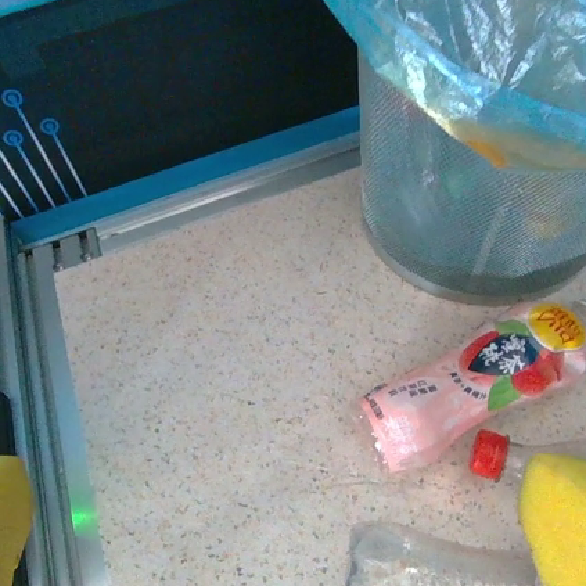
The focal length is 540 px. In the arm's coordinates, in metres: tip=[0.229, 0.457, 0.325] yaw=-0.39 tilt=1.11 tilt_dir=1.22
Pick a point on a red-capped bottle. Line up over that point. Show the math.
Red-capped bottle: at (495, 455)
Where the gripper would land: below the image
Error right in the image ≈ 0.125 m
Error up in the image ≈ 0.093 m
Image right, in the arm's axes = (cos(yaw), sin(yaw)) = (cos(-0.39), sin(-0.39)) = (0.925, -0.380)
Image up, in the arm's axes = (-sin(yaw), cos(yaw)) = (0.380, 0.925)
Move = error right * image right + error up * image up = 0.125 * (0.925, -0.380) + 0.093 * (0.380, 0.925) = (0.151, 0.039) m
Target = tip + move = (0.229, 0.457) + (0.151, 0.039) = (0.380, 0.496) m
Distance to move = sqrt(0.151^2 + 0.039^2) = 0.156 m
Lined up to begin with (within 0.02 m)? 0.156 >= 0.02, so no
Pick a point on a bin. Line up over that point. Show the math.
Bin: at (485, 208)
Where the gripper would land: below the image
Error right in the image ≈ 0.133 m
Error up in the image ≈ 0.231 m
Image right, in the arm's axes = (cos(yaw), sin(yaw)) = (cos(-0.39), sin(-0.39)) = (0.925, -0.380)
Image up, in the arm's axes = (-sin(yaw), cos(yaw)) = (0.380, 0.925)
Move = error right * image right + error up * image up = 0.133 * (0.925, -0.380) + 0.231 * (0.380, 0.925) = (0.211, 0.163) m
Target = tip + move = (0.229, 0.457) + (0.211, 0.163) = (0.440, 0.620) m
Distance to move = sqrt(0.211^2 + 0.163^2) = 0.267 m
Lined up to begin with (within 0.02 m)? 0.267 >= 0.02, so no
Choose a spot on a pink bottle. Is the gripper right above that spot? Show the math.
Pink bottle: at (485, 380)
Where the gripper would land: below the image
Error right in the image ≈ 0.124 m
Error up in the image ≈ 0.137 m
Image right, in the arm's axes = (cos(yaw), sin(yaw)) = (cos(-0.39), sin(-0.39)) = (0.925, -0.380)
Image up, in the arm's axes = (-sin(yaw), cos(yaw)) = (0.380, 0.925)
Move = error right * image right + error up * image up = 0.124 * (0.925, -0.380) + 0.137 * (0.380, 0.925) = (0.167, 0.080) m
Target = tip + move = (0.229, 0.457) + (0.167, 0.080) = (0.396, 0.537) m
Distance to move = sqrt(0.167^2 + 0.080^2) = 0.185 m
Lined up (within 0.02 m)? 0.185 >= 0.02, so no
